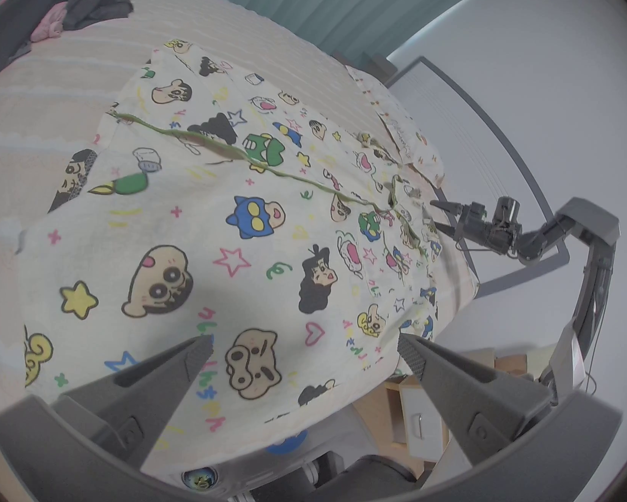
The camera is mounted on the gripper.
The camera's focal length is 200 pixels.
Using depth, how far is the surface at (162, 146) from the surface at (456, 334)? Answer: 119.1 cm or so.
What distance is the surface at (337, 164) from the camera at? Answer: 27.7 cm.
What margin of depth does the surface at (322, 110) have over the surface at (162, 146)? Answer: 23.8 cm more distance.
